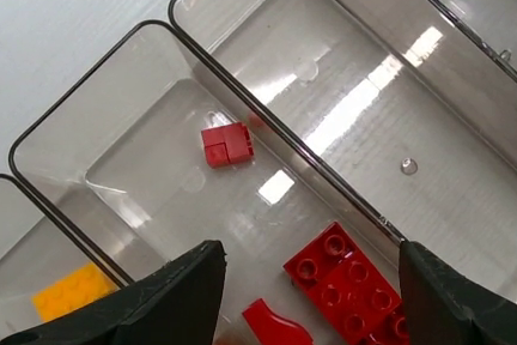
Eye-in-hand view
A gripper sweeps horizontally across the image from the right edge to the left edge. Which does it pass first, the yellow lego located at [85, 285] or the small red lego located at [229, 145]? the small red lego
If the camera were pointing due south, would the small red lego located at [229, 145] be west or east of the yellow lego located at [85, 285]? west
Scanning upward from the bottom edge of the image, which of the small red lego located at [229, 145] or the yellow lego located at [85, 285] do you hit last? the small red lego
